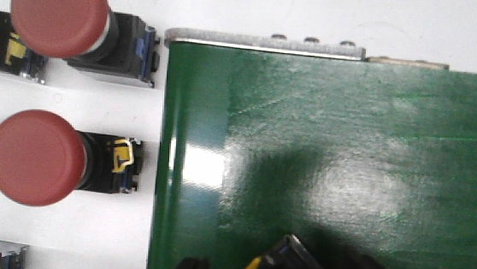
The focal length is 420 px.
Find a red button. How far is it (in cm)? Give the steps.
Pixel: (43, 154)
Opposite edges: (42, 110), (42, 205)
Apparent span = 205 - 110 = 95 px
True span ≈ 3.7 cm
Distance from the camera = focal length × true span / apparent span = 420 × 3.7 / 95 = 16.4 cm
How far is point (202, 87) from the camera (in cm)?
16.7
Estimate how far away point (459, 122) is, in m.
0.163
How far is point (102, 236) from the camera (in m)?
0.239
